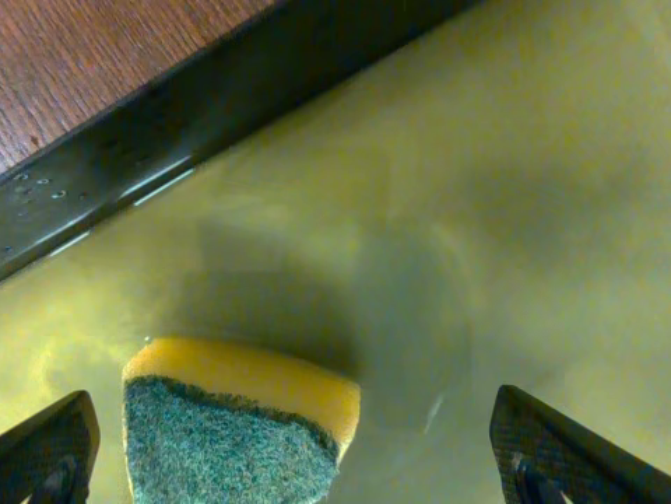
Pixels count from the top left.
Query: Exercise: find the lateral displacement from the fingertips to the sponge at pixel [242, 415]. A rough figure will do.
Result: 1 centimeter left
